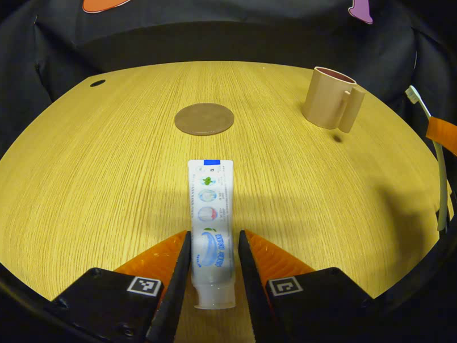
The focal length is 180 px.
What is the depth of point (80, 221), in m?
0.143
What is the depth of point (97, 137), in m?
0.237
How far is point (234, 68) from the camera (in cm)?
45.5
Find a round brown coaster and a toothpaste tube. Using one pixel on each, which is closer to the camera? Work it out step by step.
Round brown coaster: at (204, 118), depth ≈ 26.4 cm
Toothpaste tube: at (210, 220), depth ≈ 13.1 cm
Compare the depths: 13.1 < 26.4
Closer to the camera: toothpaste tube
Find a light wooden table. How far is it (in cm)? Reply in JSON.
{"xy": [95, 180], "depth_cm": 18.2}
